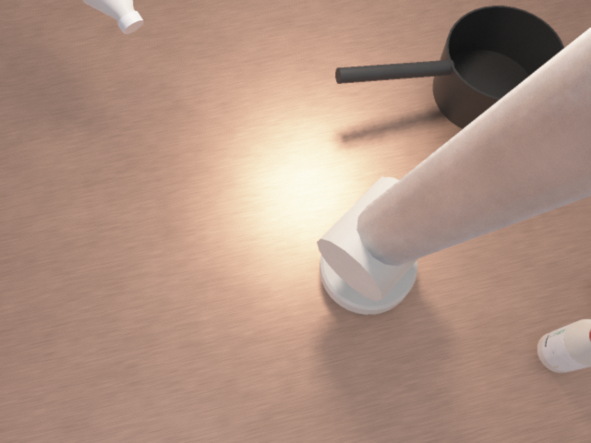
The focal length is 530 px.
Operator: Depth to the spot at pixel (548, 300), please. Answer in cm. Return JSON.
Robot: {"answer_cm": 71.4}
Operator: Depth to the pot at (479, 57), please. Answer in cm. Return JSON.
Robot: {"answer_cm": 86.2}
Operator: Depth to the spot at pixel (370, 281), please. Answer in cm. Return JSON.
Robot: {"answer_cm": 57.3}
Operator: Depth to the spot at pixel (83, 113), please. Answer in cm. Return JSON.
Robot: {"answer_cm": 83.1}
